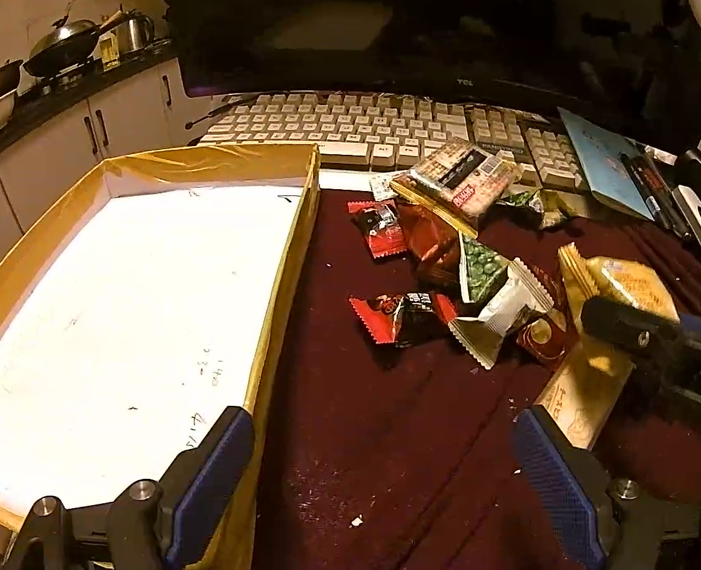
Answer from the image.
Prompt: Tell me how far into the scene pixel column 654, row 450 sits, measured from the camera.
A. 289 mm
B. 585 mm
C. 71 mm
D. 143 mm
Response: D.

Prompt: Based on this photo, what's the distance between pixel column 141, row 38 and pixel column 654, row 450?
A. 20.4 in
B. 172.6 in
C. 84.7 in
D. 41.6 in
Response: C.

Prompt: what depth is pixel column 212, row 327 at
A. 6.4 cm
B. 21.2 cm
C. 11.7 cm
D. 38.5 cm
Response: B.

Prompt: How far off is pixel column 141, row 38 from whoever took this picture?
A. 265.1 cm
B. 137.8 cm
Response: B.

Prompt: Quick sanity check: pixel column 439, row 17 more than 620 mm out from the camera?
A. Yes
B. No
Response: B.

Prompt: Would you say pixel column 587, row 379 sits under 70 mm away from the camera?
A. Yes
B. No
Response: B.

